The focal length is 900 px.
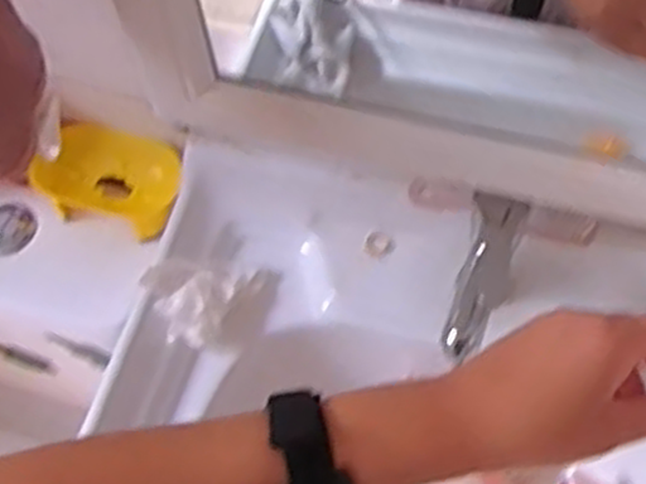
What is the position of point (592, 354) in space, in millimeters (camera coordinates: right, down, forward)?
(123, 52, 411)

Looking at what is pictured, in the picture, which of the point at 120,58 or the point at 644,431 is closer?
the point at 644,431

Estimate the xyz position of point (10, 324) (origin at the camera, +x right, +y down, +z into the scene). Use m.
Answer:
(-0.343, 0.091, 1.007)

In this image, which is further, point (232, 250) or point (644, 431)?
point (232, 250)

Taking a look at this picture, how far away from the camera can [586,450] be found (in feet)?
1.384

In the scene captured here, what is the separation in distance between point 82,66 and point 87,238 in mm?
180

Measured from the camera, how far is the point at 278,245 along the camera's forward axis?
0.889 metres

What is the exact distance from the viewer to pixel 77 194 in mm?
933

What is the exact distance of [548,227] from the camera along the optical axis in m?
0.751

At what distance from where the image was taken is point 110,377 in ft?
2.697

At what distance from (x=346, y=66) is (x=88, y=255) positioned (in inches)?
13.27

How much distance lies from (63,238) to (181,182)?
6.56 inches

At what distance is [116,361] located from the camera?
0.822 m

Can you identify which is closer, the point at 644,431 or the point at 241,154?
the point at 644,431

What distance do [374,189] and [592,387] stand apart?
463 mm

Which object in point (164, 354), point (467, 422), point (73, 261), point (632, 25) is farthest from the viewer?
point (73, 261)

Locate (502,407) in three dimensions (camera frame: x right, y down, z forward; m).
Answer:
(0.081, 0.075, 0.406)

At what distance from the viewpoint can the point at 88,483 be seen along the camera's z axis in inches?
14.63

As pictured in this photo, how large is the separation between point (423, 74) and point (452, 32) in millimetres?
58

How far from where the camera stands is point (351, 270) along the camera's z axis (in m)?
0.869

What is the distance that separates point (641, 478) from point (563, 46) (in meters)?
0.477

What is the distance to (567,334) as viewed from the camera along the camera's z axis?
0.413 m

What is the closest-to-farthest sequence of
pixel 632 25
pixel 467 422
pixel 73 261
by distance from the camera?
pixel 467 422 → pixel 632 25 → pixel 73 261
